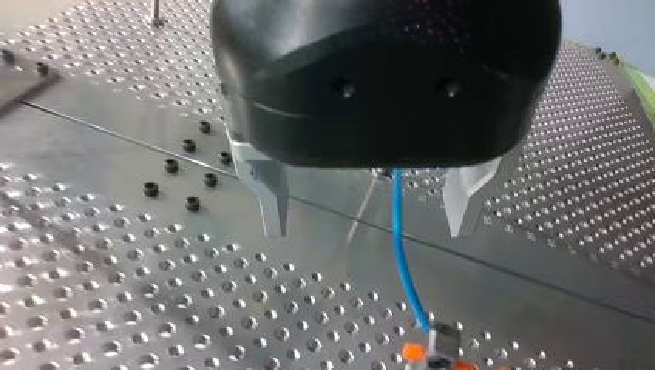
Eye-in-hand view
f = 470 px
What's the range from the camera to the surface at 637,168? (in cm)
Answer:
around 56.9 centimetres
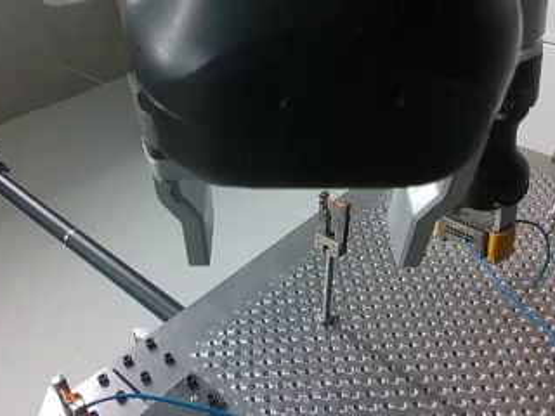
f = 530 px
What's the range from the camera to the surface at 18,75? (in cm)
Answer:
around 216.7 centimetres
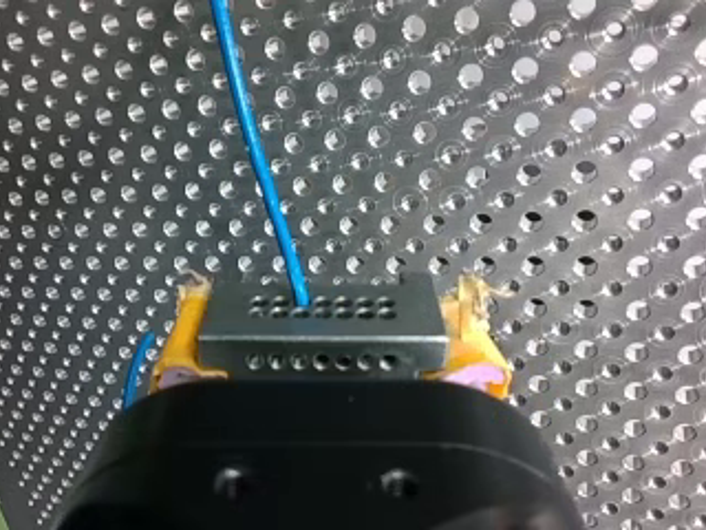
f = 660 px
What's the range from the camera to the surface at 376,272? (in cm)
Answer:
around 31.6 centimetres
